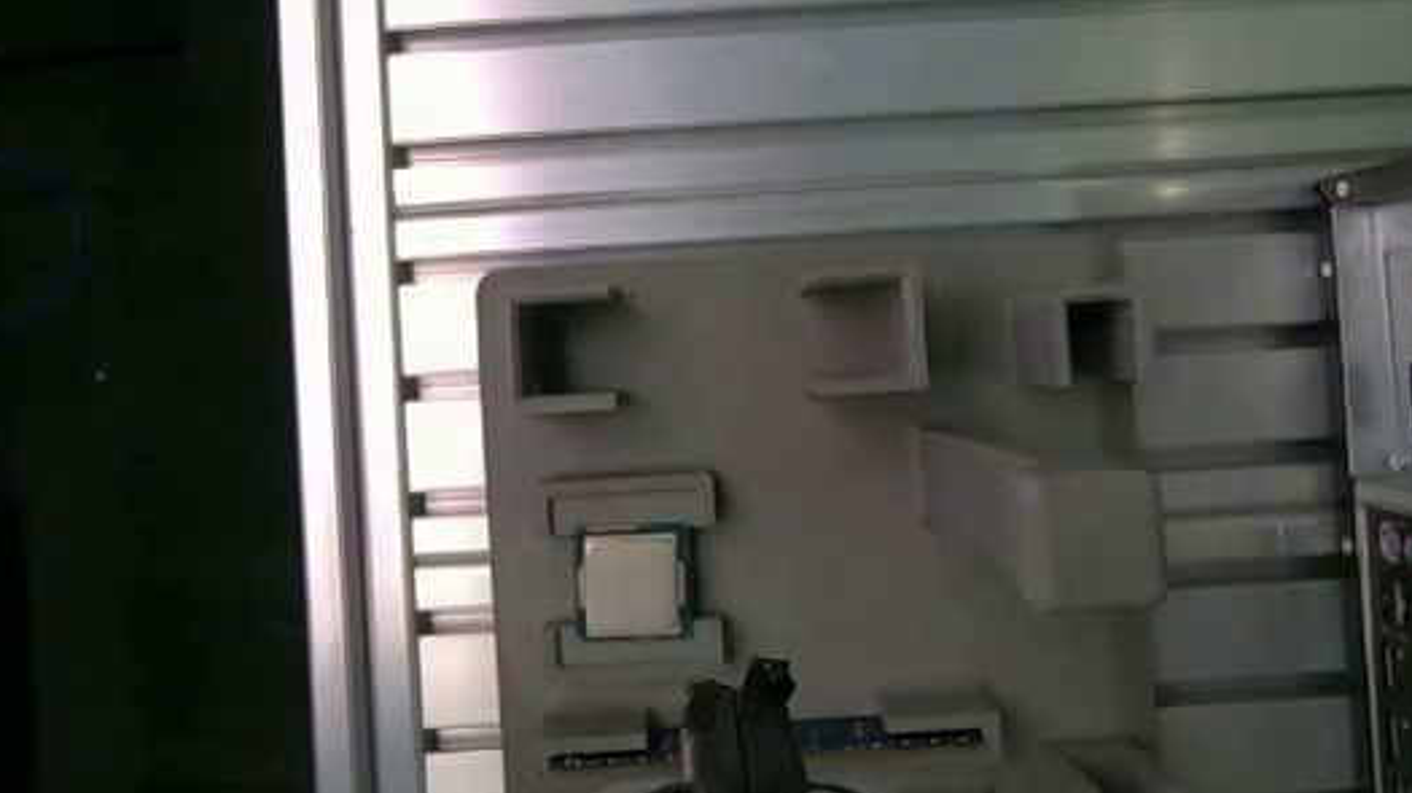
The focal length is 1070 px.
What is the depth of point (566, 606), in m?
0.353
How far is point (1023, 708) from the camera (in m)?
0.355
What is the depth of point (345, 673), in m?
0.363
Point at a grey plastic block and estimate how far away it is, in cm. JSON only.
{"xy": [1069, 533], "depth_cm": 21.8}
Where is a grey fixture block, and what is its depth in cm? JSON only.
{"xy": [1063, 337], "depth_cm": 31.8}
